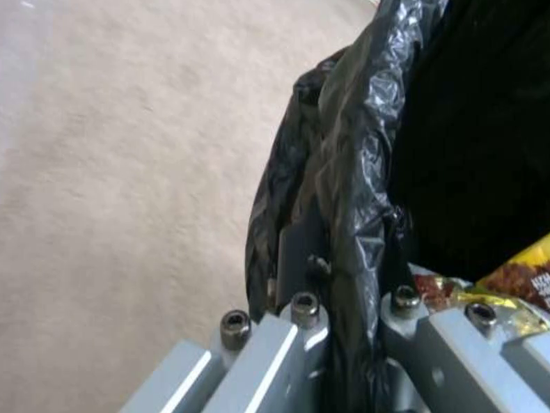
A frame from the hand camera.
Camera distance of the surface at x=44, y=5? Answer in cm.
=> About 50.7 cm
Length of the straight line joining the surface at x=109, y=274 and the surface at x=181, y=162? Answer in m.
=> About 0.167 m
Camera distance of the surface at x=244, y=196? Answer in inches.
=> About 21.8 in
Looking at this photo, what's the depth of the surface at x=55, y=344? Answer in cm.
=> About 35.1 cm
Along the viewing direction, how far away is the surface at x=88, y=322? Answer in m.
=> About 0.373 m
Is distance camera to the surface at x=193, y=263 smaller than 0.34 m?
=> No
